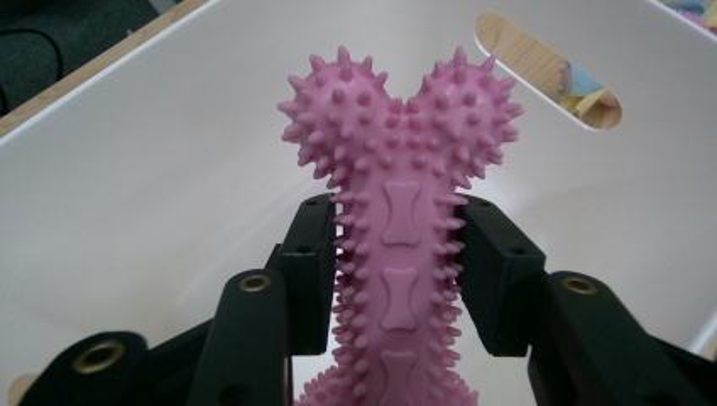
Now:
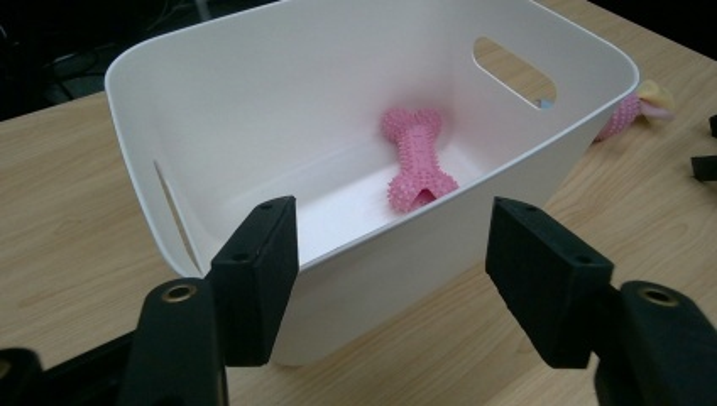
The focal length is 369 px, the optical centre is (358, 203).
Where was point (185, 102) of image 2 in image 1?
[44, 243]
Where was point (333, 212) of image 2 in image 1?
hidden
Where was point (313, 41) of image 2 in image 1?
[220, 82]
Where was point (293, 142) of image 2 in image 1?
[238, 199]
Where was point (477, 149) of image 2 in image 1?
hidden
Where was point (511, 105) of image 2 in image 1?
[539, 113]
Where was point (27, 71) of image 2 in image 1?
out of view
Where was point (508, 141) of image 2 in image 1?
[533, 154]
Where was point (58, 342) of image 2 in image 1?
out of view
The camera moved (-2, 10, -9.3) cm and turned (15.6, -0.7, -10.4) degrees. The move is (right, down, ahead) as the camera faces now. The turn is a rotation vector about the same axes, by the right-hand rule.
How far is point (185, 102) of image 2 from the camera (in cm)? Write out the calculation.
Match in image 1: (44, 243)
Lens distortion: small
Without the rotation = (44, 243) rotated by (-15.6, 0.7, 10.4) degrees = (26, 287)
Parallax in y = 287 - 102 = 185 px
Pixels from centre = 287 - 203 = 84 px
Depth = (focal length · move down - pixels from centre · move ahead) / parallax = (369 · 10 - 84 · (-9.3)) / 185 = (3690 - (-781.2)) / 185 = 4471.2 / 185 = 24.2 cm
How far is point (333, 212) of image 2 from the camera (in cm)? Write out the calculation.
Match in image 1: hidden, so can't triangulate
Estimated depth ≈ 31.6 cm
